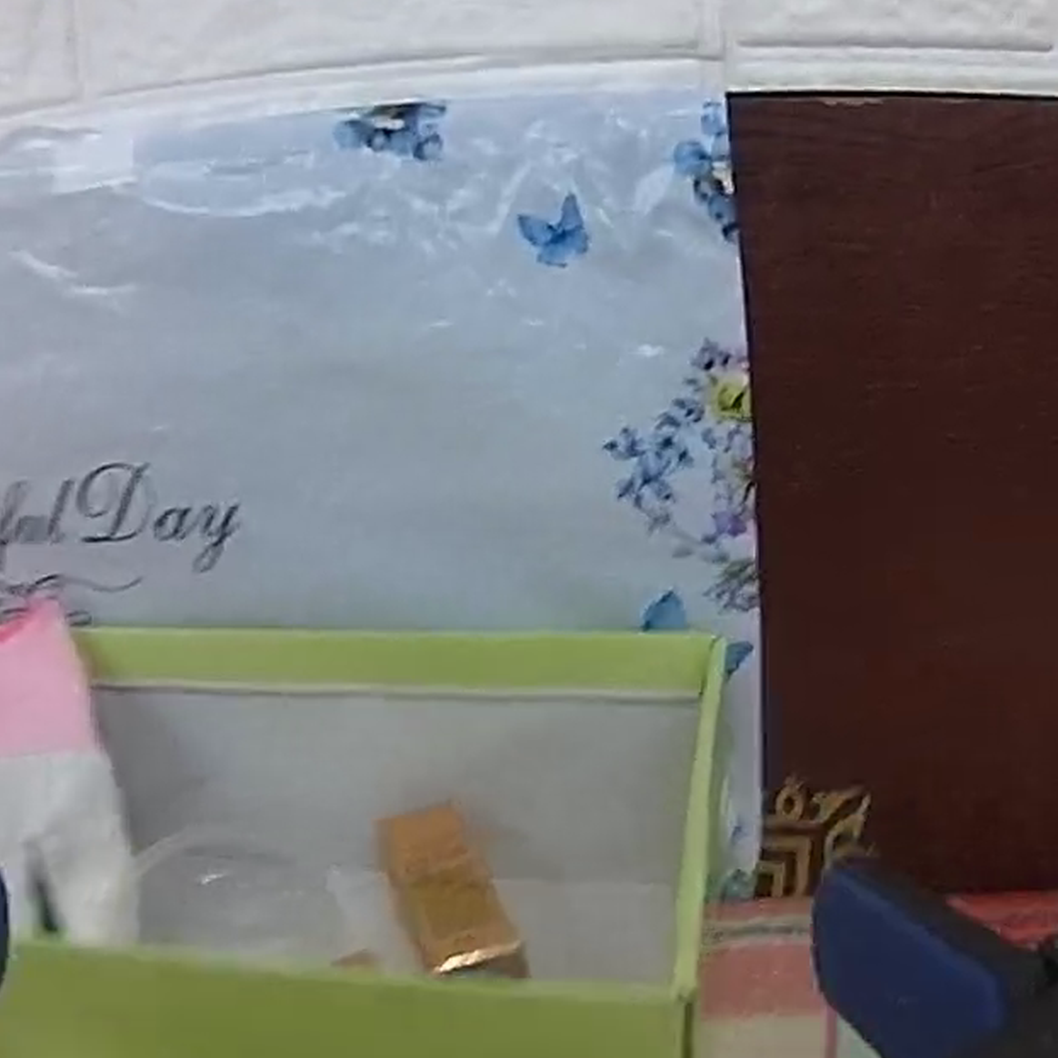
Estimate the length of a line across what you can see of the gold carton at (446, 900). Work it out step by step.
Actual size ≈ 3.1 cm
Endpoints: (399, 922), (494, 879)
Size in the image = √((494 − 399)² + (922 − 879)²) = 104 px
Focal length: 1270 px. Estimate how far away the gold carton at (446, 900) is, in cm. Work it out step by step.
Depth = focal length × actual size ÷ size in the image = 1270 × 3.1 ÷ 104 = 37.9 cm
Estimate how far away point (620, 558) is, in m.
0.366
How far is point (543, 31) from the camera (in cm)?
34.6
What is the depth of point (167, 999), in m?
0.248
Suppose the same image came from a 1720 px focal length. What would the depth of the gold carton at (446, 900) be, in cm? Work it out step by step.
Depth = focal length × actual size ÷ size in the image = 1720 × 3.1 ÷ 104 = 51.3 cm
